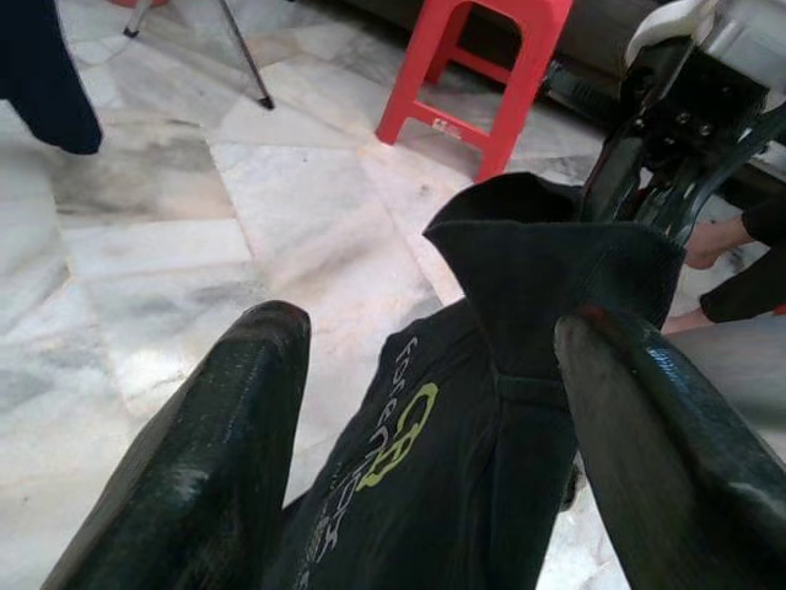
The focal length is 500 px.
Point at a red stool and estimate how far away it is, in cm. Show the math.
Position in the image: (432, 48)
Edge pixels: (409, 44), (534, 94)
Span in the image = √((534 − 409)² + (94 − 44)²) = 135 px
True span ≈ 28.6 cm
Distance = focal length × true span / span in the image = 500 × 28.6 / 135 = 105.9 cm
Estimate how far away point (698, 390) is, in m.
0.066
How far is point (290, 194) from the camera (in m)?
1.059
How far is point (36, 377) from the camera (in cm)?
76.0
